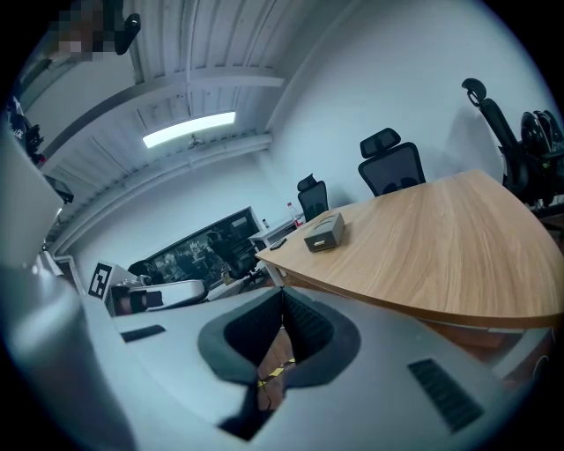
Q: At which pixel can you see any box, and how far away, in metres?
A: (325, 232), 0.46 m
